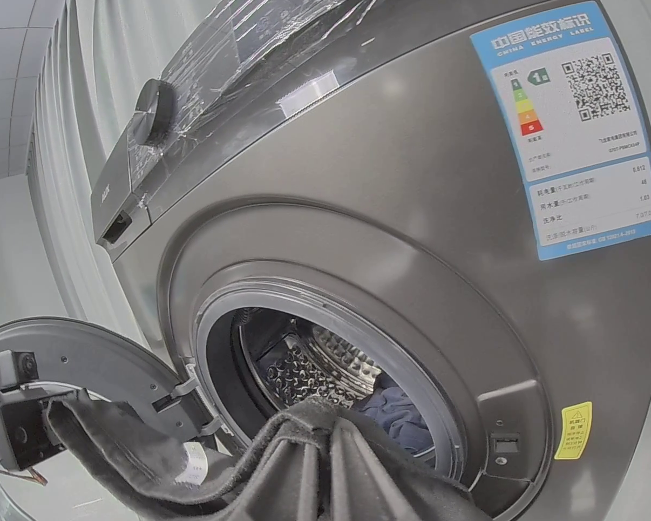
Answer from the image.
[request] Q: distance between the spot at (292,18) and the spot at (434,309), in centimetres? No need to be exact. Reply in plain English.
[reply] The segment joining the spot at (292,18) and the spot at (434,309) has a length of 18 cm.
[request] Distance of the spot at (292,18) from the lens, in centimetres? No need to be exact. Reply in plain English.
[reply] From the lens, the spot at (292,18) is about 12 cm away.
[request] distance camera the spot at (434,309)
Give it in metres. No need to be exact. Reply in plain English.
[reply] From the lens, the spot at (434,309) is about 0.16 m away.
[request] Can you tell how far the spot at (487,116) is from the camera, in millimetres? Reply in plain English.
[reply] The spot at (487,116) has a depth from the camera of 109 mm.
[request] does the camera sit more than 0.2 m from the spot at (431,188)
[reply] No.
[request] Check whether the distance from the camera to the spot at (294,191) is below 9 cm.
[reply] No.
